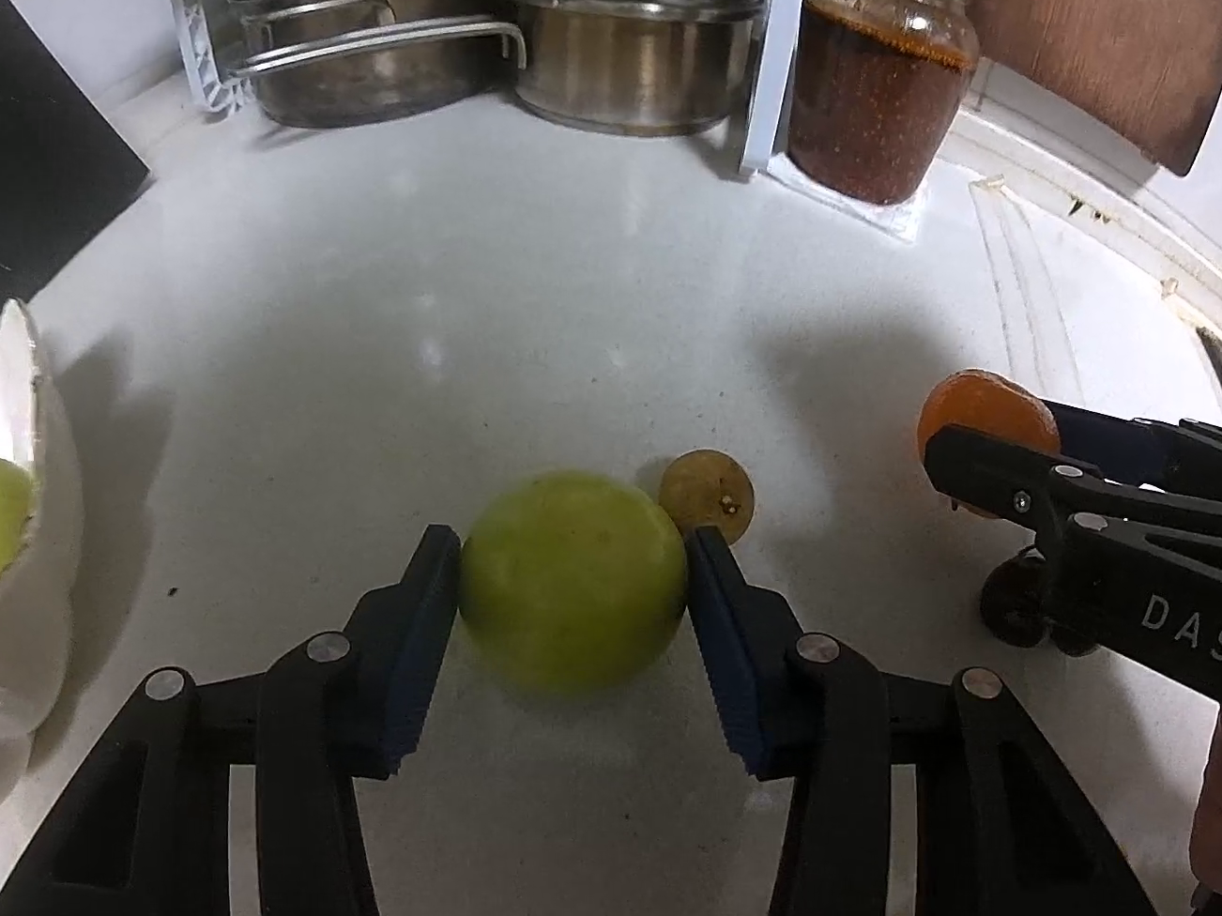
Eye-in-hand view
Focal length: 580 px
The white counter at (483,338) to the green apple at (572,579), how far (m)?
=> 0.124
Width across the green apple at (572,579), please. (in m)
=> 0.043
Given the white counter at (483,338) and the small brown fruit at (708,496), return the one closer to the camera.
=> small brown fruit
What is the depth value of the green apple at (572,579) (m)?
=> 0.095
